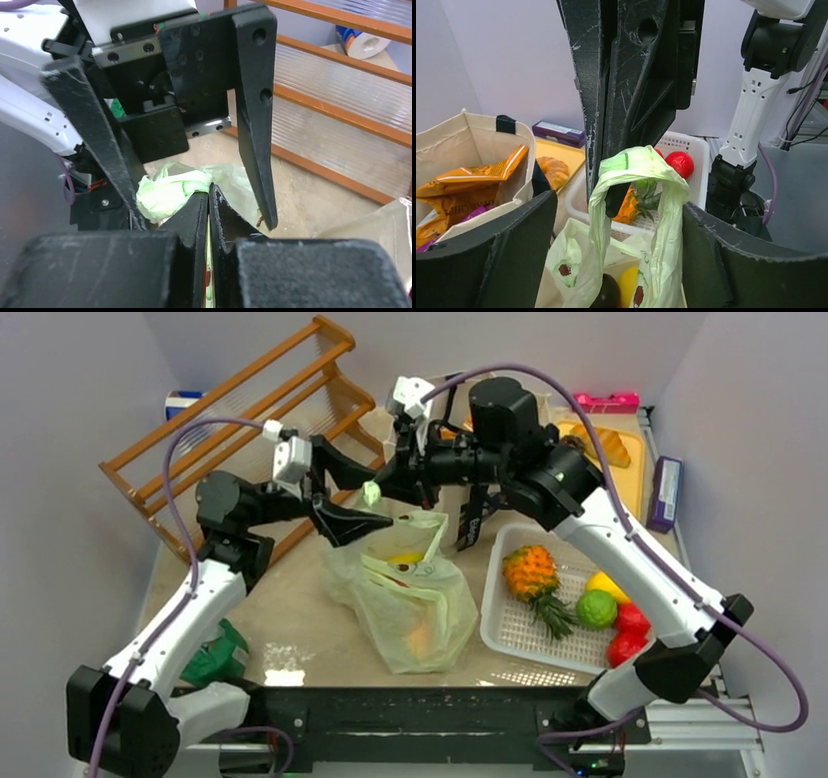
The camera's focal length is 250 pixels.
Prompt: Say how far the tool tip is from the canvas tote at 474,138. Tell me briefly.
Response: Something like 440 millimetres.

